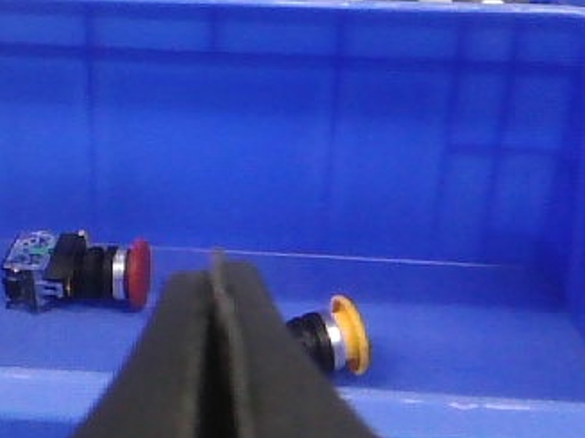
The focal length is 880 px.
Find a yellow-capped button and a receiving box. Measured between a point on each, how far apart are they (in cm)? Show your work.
Yellow-capped button: pixel (331, 338), depth ≈ 42.5 cm
Receiving box: pixel (22, 383), depth ≈ 19.7 cm
Gap in the image plane ≈ 11.7 cm
Depth gap = 42.5 − 19.7 = 22.8 cm
Total distance = √(gap in the image plane² + depth gap²) = √(11.7² + 22.8²) = 25.6 cm
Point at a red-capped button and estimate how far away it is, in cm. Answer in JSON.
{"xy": [77, 272], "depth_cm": 48.0}
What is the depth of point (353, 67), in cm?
48.6
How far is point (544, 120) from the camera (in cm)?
49.1
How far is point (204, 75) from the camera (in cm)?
49.3
